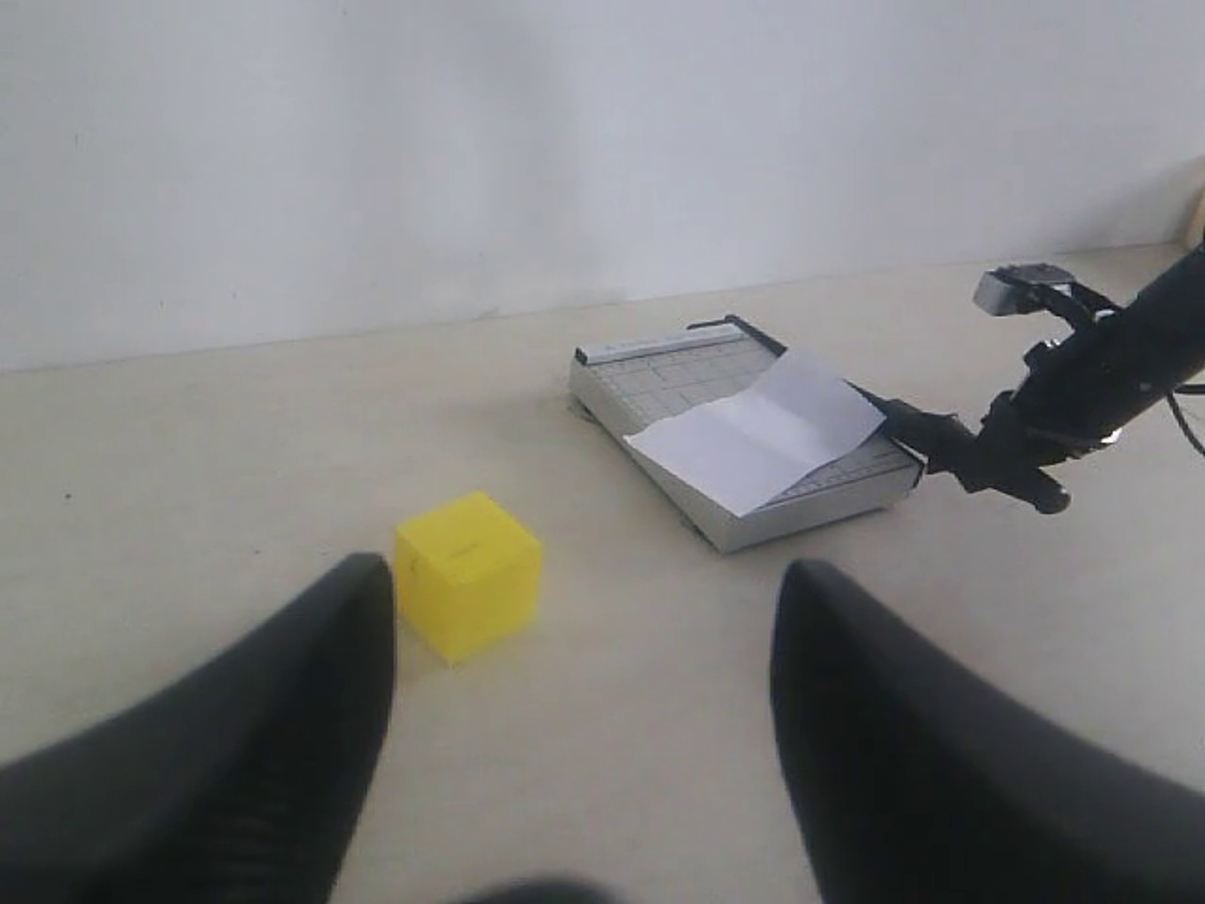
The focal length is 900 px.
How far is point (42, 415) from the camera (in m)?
0.660
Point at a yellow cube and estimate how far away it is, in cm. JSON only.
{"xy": [465, 569], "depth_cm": 49.3}
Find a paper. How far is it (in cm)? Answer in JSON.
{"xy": [742, 447], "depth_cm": 66.3}
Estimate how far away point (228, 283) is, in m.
0.733
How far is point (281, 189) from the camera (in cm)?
71.0
